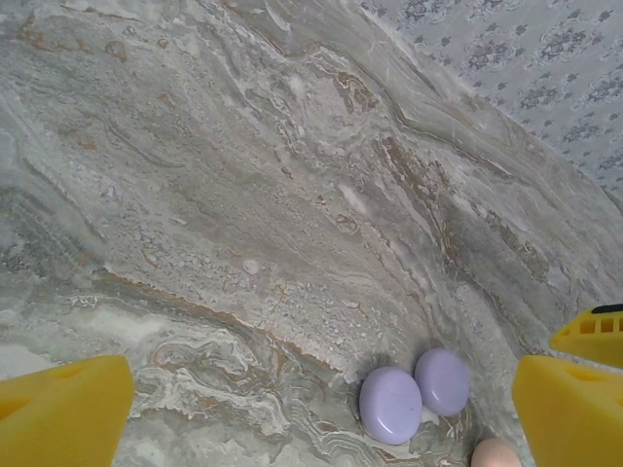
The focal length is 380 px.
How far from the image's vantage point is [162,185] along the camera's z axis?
0.772 feet

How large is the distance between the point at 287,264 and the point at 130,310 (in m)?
0.104

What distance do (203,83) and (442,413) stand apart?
0.995 ft

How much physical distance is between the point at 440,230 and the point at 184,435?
283 millimetres

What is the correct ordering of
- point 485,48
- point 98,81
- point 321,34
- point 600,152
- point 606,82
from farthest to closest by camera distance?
1. point 600,152
2. point 606,82
3. point 485,48
4. point 321,34
5. point 98,81

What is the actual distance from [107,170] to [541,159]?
0.575 m

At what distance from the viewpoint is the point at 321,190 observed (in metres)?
0.305

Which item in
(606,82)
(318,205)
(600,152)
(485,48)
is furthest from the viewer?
(600,152)

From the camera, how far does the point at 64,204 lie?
0.203 metres

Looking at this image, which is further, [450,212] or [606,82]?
[606,82]

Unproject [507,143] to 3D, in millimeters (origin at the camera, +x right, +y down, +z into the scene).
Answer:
(268, -122, 513)

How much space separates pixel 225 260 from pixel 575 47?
19.35 inches

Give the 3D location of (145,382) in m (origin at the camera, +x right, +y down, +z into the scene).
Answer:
(-0.086, 0.078, 0.198)

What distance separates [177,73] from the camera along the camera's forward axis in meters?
0.267

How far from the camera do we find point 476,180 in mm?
438

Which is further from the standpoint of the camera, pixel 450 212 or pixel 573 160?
pixel 573 160

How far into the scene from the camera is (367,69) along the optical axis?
391 mm

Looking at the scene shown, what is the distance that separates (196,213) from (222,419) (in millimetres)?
123

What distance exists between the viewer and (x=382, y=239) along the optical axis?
325 mm

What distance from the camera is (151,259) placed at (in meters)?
0.219

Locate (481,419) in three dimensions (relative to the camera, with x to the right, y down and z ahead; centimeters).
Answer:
(14.7, 15.9, 32.3)

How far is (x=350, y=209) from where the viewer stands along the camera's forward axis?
316mm

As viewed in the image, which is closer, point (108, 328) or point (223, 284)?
point (108, 328)
